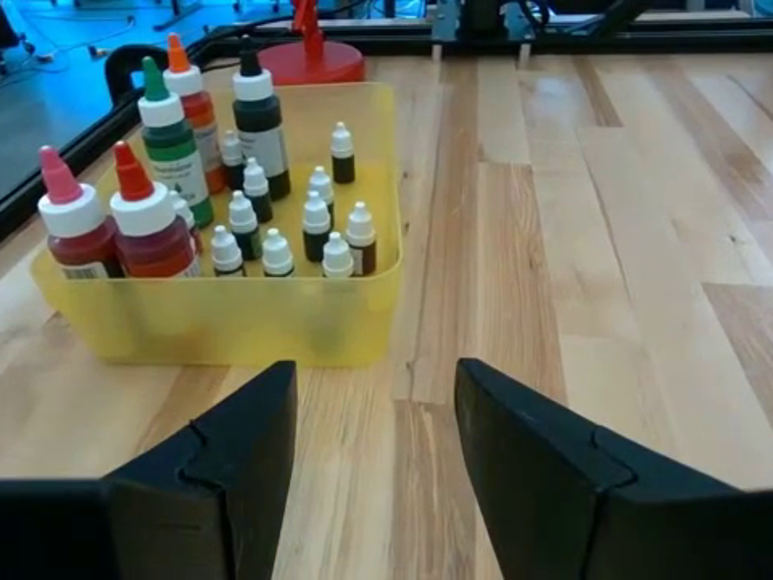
Q1. Is my hand nearer to the tray near (216, 323) or to the food coloring bottles near (243, 221)?
A1. the tray

